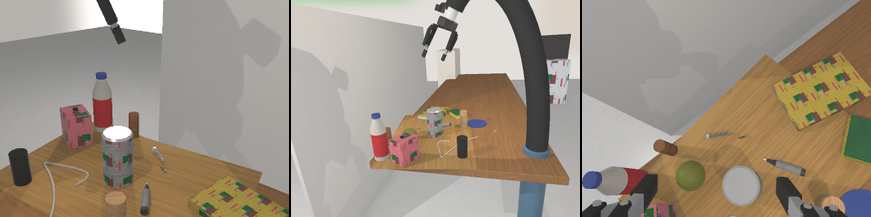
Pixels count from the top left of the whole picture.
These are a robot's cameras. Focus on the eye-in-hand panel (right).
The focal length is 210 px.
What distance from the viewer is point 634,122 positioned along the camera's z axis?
1306mm

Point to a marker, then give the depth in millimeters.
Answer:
(787, 167), 460 millimeters

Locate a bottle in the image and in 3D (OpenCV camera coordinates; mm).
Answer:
(613, 180), at (-215, 137, 403)

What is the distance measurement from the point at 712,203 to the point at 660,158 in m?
0.172

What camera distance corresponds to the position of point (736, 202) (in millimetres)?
359

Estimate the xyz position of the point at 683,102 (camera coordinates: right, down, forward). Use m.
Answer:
(-0.210, -0.030, 1.039)

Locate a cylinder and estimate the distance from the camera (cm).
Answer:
(828, 201), 36.9 cm

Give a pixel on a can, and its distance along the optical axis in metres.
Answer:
[742, 185], 0.366 metres

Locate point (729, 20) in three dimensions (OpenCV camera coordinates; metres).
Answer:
(0.010, -0.331, 0.802)

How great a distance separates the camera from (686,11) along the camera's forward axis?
2.161 ft

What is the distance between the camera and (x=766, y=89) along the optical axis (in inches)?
21.52

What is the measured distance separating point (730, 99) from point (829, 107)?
234 millimetres

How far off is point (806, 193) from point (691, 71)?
64.1cm

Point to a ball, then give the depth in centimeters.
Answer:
[690,175], 44.8 centimeters

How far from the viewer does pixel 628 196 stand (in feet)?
1.728

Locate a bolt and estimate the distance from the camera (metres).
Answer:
[716, 134], 0.524 metres

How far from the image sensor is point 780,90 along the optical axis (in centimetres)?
52.0

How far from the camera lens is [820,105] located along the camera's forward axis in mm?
489

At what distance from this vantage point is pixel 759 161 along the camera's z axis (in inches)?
19.36
